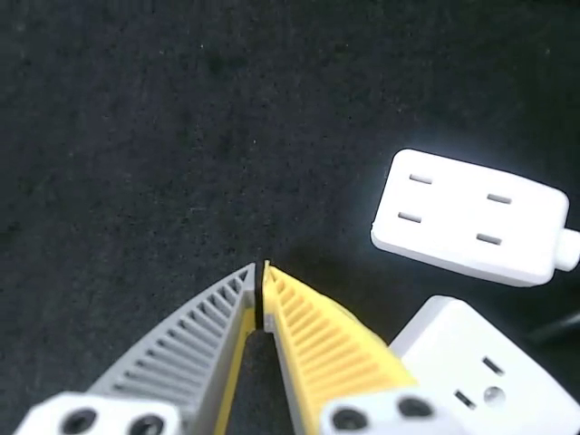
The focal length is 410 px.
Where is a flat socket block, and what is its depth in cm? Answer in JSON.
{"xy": [471, 218], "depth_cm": 11.7}
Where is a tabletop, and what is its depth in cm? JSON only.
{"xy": [137, 109], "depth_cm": 14.9}
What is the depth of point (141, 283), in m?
0.141
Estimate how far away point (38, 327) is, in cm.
14.1
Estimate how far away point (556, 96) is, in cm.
14.3
